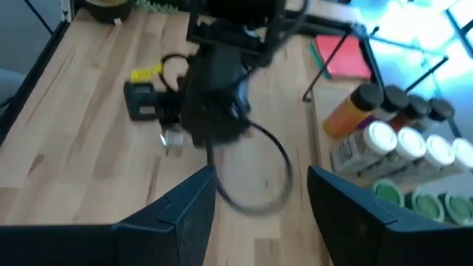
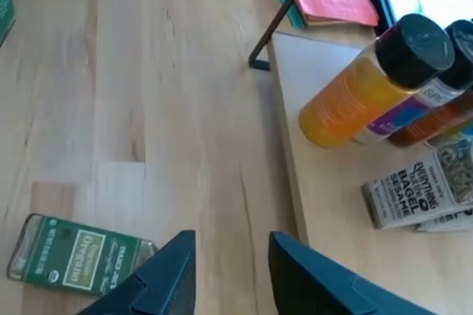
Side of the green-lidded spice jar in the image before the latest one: right.
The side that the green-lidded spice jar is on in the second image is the left.
